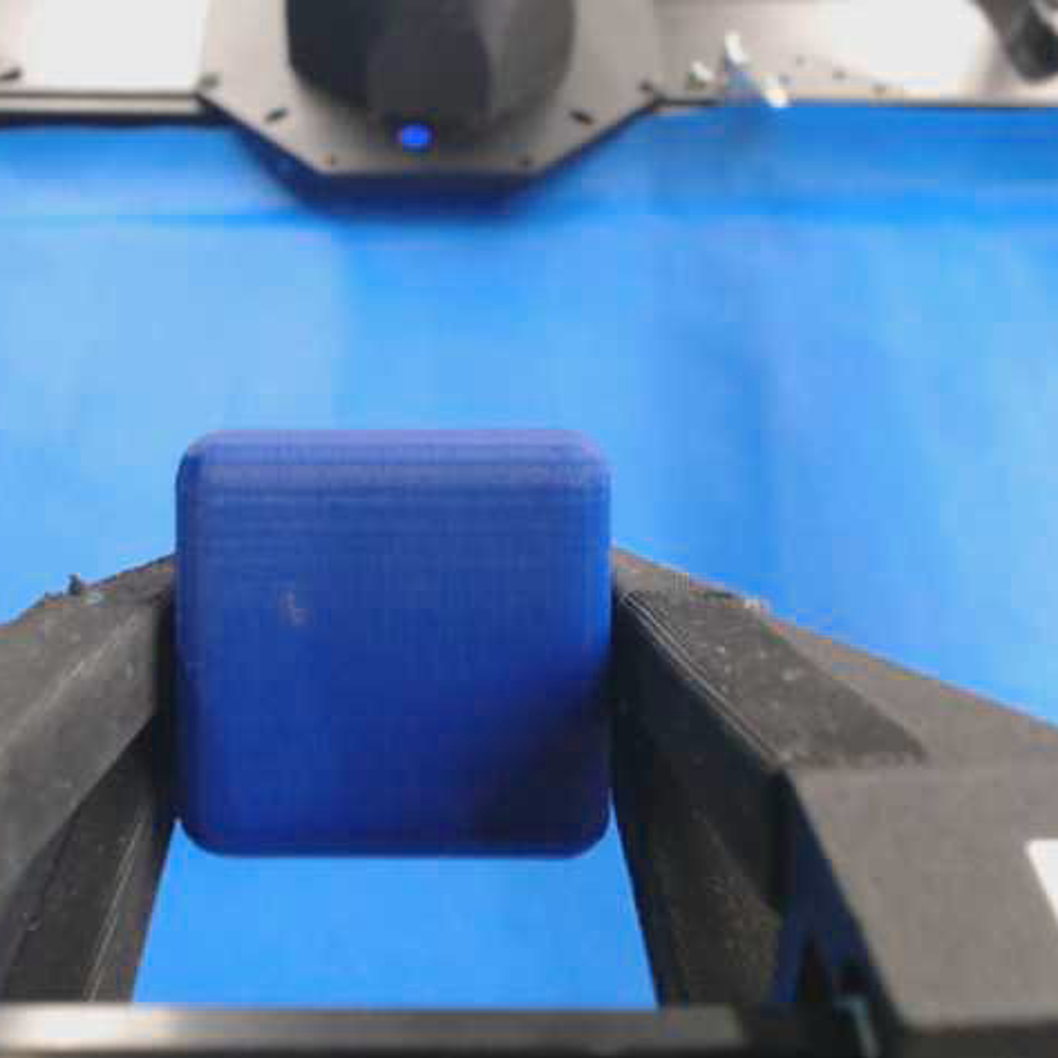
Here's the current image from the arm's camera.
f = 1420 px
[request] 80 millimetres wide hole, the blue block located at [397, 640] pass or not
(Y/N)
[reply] Y
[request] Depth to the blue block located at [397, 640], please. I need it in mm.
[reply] Looks like 138 millimetres.
